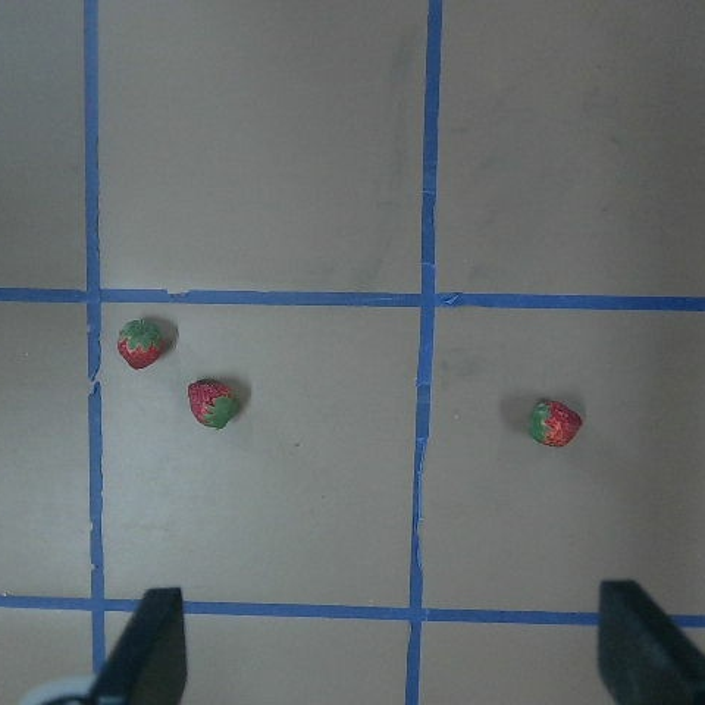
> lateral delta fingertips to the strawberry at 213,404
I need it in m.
0.100 metres left.
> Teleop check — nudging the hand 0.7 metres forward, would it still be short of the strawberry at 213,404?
No.
